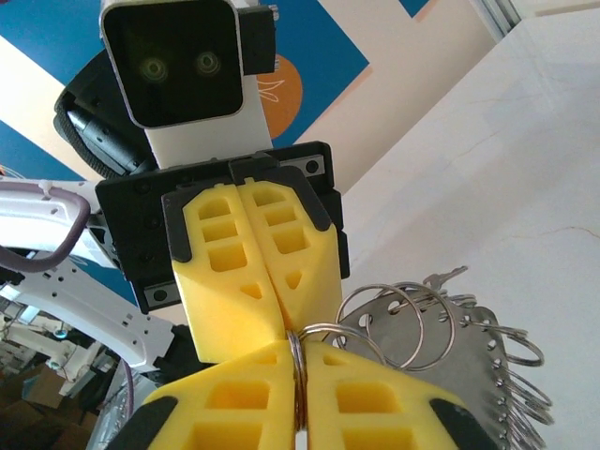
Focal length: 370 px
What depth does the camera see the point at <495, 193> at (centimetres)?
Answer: 43.4
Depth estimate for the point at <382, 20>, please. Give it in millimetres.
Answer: 670
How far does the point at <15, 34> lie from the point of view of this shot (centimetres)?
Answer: 59.6
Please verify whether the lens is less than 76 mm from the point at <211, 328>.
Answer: No
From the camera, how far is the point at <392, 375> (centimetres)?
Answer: 7.1
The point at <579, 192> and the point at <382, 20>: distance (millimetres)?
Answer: 483
